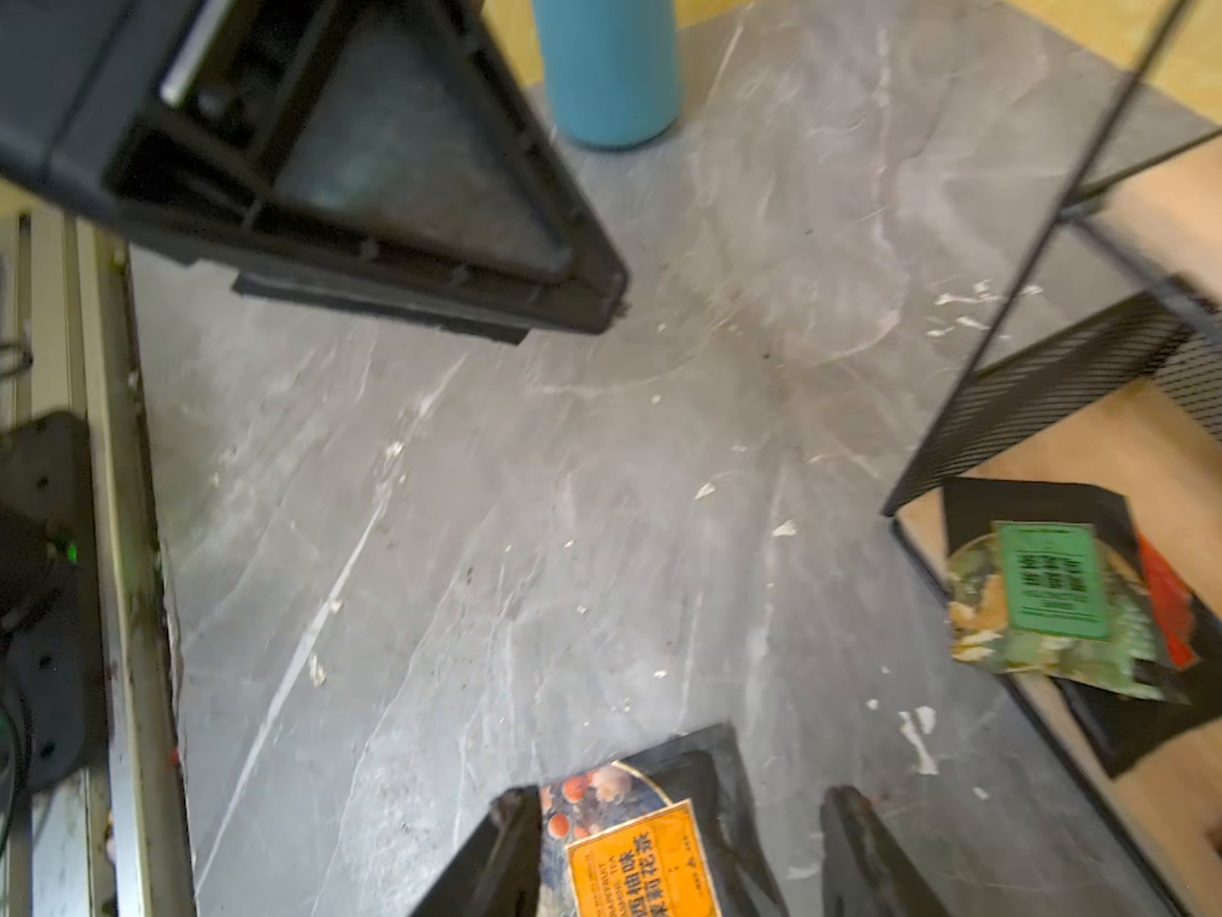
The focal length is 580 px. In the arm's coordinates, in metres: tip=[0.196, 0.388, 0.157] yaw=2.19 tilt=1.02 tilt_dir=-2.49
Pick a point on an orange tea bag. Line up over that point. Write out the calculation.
Orange tea bag: at (643, 881)
Spot straight below the gripper: (695, 848)
Offset right in the picture ≈ -0.020 m
Offset up in the picture ≈ -0.010 m
Picture right, in the arm's axes = (cos(yaw), sin(yaw)) = (cos(2.19), sin(2.19)) = (-0.580, 0.814)
Picture up, in the arm's axes = (-sin(yaw), cos(yaw)) = (-0.814, -0.580)
Move = offset right × picture right + offset up × picture up = -0.020 × (-0.580, 0.814) + (-0.010) × (-0.814, -0.580) = (0.020, -0.010) m
New position = tip + move = (0.196, 0.388) + (0.020, -0.010) = (0.216, 0.378) m
Length of the move = √(0.020² + (-0.010)²) = 0.022 m
Already lined up (within 0.02 m)? 0.022 ≥ 0.02, so no
